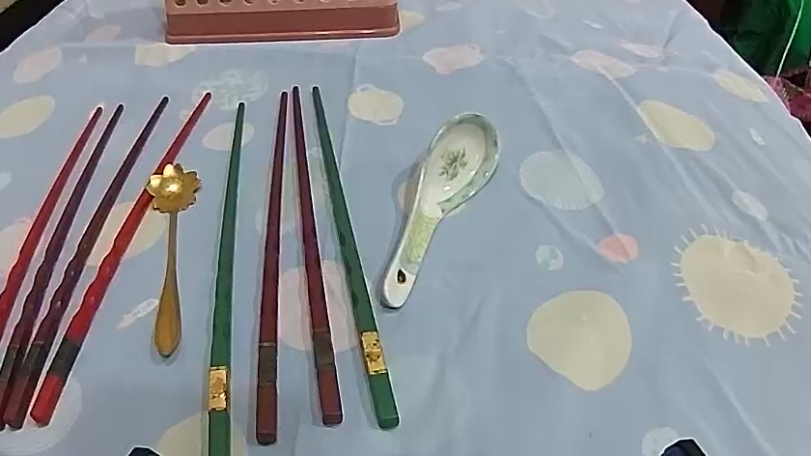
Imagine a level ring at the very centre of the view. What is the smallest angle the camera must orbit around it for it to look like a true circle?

48 deg

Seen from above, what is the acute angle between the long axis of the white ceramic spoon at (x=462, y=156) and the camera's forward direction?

23 deg

